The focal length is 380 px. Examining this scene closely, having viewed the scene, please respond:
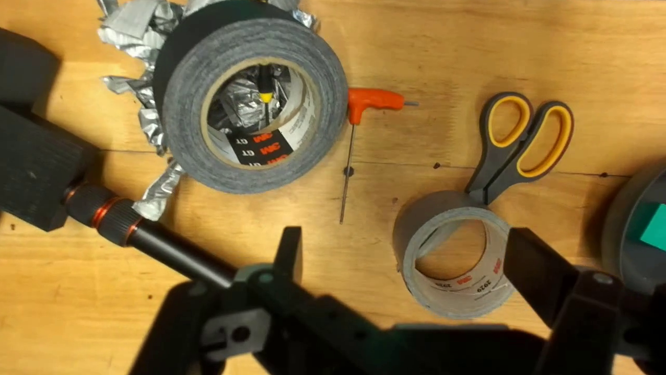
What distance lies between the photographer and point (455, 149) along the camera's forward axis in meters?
0.335

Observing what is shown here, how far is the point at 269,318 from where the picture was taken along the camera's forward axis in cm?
10.7

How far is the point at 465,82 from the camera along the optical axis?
32.6cm

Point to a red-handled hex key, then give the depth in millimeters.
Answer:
(371, 98), 318 millimeters

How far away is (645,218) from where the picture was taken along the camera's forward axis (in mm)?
319

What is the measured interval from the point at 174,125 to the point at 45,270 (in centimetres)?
25.1

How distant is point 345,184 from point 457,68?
0.137 meters

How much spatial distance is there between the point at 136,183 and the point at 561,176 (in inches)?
14.99

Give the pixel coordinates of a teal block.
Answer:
(658, 229)

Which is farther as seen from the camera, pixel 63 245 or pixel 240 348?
pixel 63 245

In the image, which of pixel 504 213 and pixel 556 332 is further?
pixel 504 213

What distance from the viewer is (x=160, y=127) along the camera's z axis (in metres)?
0.299

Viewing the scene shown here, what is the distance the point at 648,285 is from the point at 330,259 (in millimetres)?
281

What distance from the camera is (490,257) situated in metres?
0.335

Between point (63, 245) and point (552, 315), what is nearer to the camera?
point (552, 315)

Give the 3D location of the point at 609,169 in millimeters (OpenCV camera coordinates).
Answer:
(240, -15, 333)

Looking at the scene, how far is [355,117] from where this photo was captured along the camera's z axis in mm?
326

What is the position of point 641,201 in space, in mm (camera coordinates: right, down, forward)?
(262, 12, 325)

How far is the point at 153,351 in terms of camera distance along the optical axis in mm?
84
